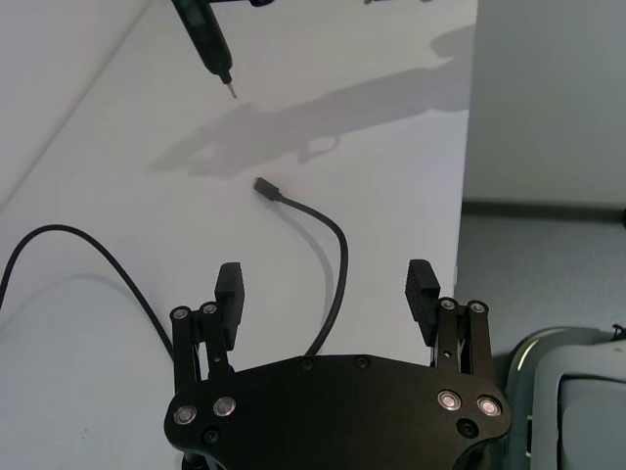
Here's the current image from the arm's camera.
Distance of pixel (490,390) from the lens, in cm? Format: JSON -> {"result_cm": 10.6}
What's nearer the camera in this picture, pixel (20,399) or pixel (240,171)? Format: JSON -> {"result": "pixel (20,399)"}
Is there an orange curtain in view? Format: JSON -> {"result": false}
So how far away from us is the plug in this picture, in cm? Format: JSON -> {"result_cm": 35.1}
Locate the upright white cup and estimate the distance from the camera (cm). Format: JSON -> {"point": null, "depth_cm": null}
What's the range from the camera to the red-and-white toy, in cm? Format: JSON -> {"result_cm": null}
